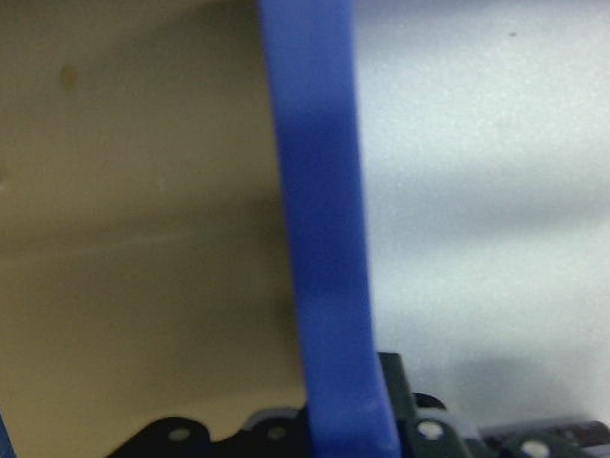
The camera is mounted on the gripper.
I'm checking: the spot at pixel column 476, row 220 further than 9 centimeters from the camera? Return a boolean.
true
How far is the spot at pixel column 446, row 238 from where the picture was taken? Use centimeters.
21.7 centimeters
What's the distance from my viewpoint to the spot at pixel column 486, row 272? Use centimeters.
22.5 centimeters
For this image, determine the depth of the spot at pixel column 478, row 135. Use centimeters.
20.1 centimeters
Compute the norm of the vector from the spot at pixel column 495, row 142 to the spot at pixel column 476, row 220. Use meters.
0.031 meters
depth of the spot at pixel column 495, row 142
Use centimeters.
20.1 centimeters
